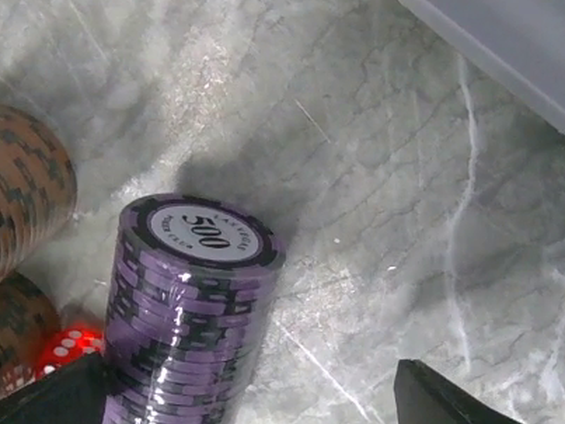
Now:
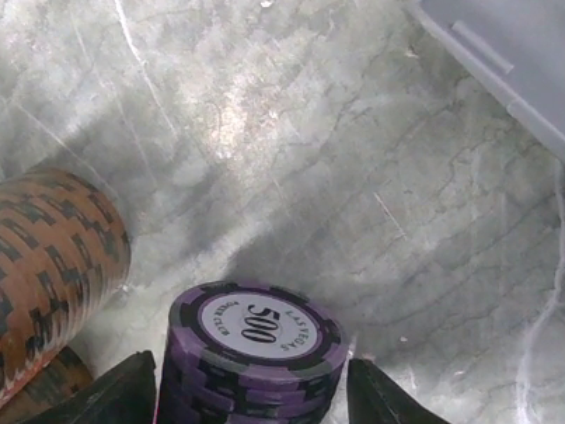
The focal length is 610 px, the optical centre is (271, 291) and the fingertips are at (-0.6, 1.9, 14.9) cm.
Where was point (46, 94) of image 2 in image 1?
out of view
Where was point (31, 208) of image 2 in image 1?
out of view
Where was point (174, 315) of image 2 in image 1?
[124, 226]
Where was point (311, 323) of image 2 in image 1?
[251, 230]
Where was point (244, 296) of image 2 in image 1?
[187, 208]
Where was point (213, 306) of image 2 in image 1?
[160, 216]
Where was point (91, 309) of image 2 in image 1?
[41, 233]
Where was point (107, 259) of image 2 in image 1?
[51, 183]
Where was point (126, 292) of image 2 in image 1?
[77, 220]
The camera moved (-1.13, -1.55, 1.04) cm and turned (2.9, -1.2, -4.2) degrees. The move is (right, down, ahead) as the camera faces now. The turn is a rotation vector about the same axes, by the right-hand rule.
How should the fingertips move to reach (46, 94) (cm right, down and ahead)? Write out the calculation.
In image 1: out of view, so can't triangulate
Depth ≈ 14.7 cm
Right of the camera = (x - centre x) * depth / focal length = (46 - 271) * 14.7 / 610 = -5.4 cm
Down from the camera = (y - centre y) * depth / focal length = (94 - 291) * 14.7 / 610 = -4.7 cm
From the fingertips = (right, down, depth) - fingertips = (-5.4, -4.7, 14.7) - (-0.6, 1.9, 14.9) = (-4.8, -6.6, -0.2) cm
Is that point where the fingertips would close? no
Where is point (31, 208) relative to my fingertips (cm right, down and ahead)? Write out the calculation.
In image 1: out of view, so can't triangulate
Depth ≈ 13.1 cm
Right of the camera = (x - centre x) * depth / focal length = (31 - 271) * 13.1 / 610 = -5.2 cm
Down from the camera = (y - centre y) * depth / focal length = (208 - 291) * 13.1 / 610 = -1.8 cm
From the fingertips = (right, down, depth) - fingertips = (-5.2, -1.8, 13.1) - (-0.6, 1.9, 14.9) = (-4.6, -3.7, -1.8) cm
Is that point where the fingertips would close? no
